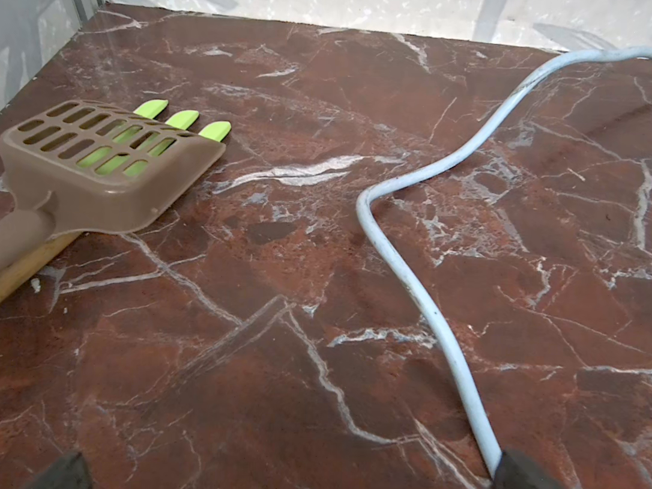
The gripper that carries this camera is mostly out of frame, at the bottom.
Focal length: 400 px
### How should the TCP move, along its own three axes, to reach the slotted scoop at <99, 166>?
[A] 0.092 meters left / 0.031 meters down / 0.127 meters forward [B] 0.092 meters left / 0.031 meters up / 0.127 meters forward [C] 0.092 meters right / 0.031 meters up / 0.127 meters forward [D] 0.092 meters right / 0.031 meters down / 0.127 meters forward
B

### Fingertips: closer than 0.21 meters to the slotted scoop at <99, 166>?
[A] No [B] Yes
B

